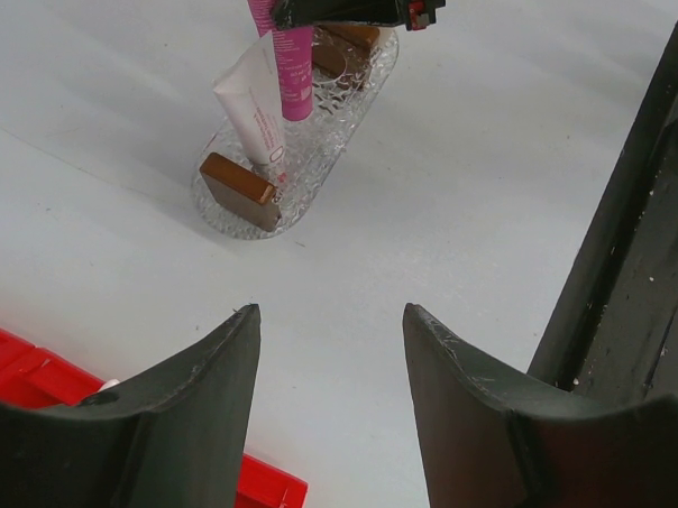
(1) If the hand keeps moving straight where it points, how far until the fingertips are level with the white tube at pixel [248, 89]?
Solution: approx. 171 mm
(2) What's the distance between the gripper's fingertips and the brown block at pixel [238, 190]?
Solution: approx. 209 mm
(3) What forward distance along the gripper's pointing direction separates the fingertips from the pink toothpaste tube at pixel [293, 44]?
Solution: approx. 218 mm
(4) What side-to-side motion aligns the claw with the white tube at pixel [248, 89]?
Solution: 52 mm to the left
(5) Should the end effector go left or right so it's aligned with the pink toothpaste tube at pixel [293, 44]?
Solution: left
